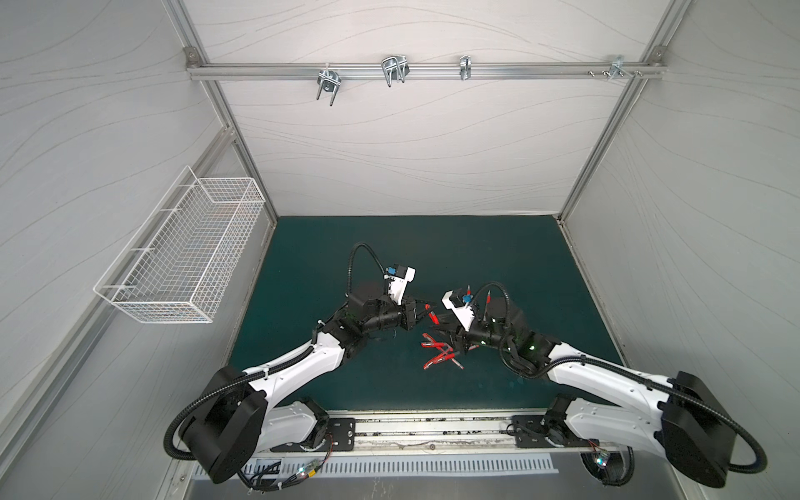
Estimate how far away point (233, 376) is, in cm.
43.9
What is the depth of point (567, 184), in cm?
117.2
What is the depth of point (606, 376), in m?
0.51
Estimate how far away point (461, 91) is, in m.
0.89
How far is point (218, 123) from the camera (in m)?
0.92
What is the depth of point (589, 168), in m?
1.07
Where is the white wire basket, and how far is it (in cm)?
(176, 268), 69.0 cm
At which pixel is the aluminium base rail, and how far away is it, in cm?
(386, 435), 76.3 cm
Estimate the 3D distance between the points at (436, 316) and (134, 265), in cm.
64.4
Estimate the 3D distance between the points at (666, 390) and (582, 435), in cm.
24.7
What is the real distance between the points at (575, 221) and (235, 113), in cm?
127.5
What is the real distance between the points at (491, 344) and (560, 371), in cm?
14.6
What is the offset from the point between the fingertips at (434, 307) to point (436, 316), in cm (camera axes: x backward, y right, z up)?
-0.1, 0.6, -2.2
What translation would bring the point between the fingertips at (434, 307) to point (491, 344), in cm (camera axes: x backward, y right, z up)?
9.8, 11.7, -6.0
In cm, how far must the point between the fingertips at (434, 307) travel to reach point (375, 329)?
16.6
